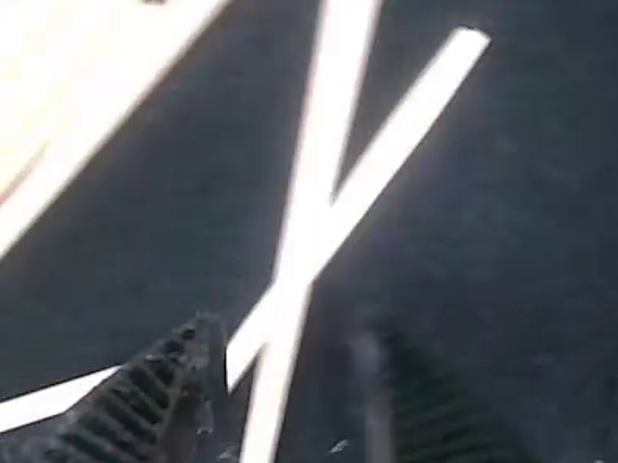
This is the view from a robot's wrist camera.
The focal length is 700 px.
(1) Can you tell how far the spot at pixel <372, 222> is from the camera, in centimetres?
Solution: 13.7 centimetres
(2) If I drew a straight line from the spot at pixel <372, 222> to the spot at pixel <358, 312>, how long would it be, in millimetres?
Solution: 20 millimetres
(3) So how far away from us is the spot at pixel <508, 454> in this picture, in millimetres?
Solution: 93 millimetres
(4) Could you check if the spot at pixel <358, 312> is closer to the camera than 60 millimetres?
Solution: No
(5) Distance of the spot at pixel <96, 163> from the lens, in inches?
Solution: 5.1 inches
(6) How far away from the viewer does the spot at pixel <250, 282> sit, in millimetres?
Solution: 140 millimetres
